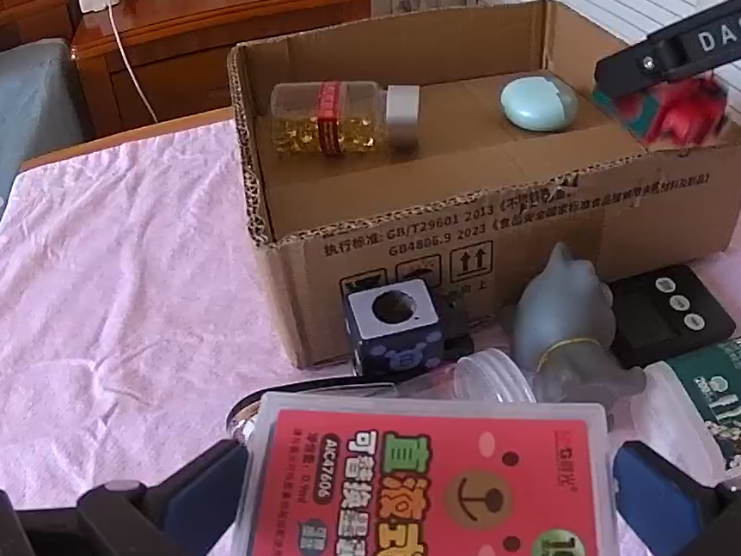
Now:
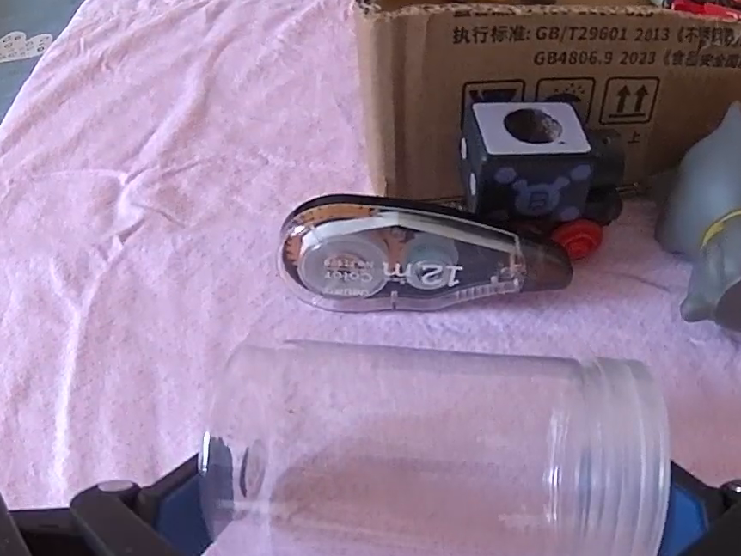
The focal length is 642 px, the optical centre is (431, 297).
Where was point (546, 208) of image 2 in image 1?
[413, 363]
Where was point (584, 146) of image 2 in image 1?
[433, 318]
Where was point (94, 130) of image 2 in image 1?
[56, 320]
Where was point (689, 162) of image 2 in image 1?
[525, 300]
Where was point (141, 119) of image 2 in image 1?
[93, 306]
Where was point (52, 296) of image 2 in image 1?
[60, 473]
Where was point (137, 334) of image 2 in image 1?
hidden
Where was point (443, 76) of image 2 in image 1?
[323, 279]
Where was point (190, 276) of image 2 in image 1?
[163, 445]
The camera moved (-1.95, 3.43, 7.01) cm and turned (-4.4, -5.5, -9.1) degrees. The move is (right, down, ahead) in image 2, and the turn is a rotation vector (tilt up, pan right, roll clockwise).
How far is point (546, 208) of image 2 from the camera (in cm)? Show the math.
Match in image 1: (413, 363)
Lens distortion: small
With the camera's turn undone = (413, 363) rotated by (4.4, 5.5, 9.1) degrees = (468, 315)
Shift in y = 315 - 208 = 107 px
Pixels from centre = 315 - 297 = 18 px
Depth = (focal length * move down - pixels from centre * move ahead) / shift = (642 * 3.43 - 18 * 7.01) / 107 = (2202.06 - 126.18) / 107 = 2075.88 / 107 = 19.4 cm
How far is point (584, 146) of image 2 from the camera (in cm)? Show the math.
Match in image 1: (433, 318)
Lens distortion: small
With the camera's turn undone = (433, 318) rotated by (4.4, 5.5, 9.1) degrees = (495, 274)
Shift in y = 274 - 146 = 128 px
Pixels from centre = 274 - 297 = -23 px
Depth = (focal length * move down - pixels from centre * move ahead) / shift = (642 * 3.43 - (-23) * 7.01) / 128 = (2202.06 - (-161.23)) / 128 = 2363.29 / 128 = 18.5 cm
